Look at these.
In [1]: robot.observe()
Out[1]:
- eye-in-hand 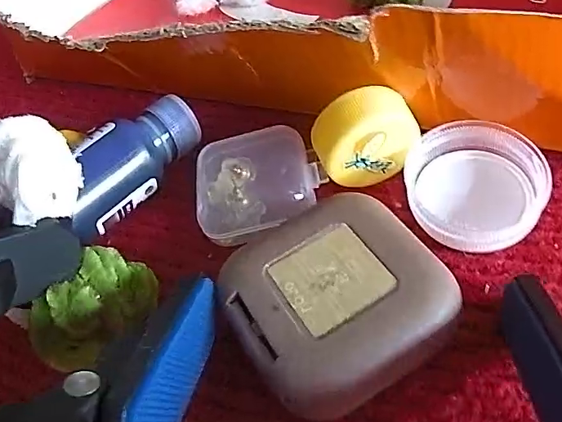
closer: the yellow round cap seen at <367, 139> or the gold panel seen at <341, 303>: The gold panel
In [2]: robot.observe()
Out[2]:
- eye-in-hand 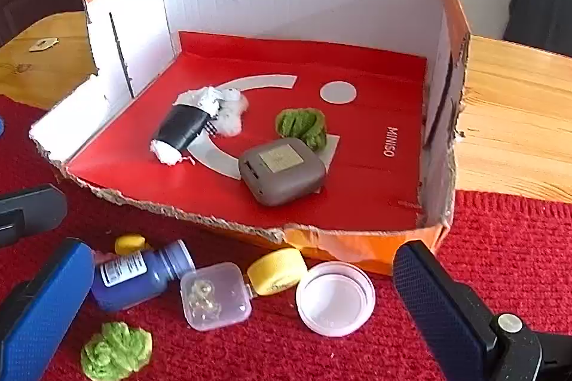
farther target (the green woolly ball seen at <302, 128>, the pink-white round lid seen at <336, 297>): The green woolly ball
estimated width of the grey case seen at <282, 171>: 0.05 m
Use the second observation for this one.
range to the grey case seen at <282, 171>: 0.22 m
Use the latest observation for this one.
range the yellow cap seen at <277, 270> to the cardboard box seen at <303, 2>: 0.24 m
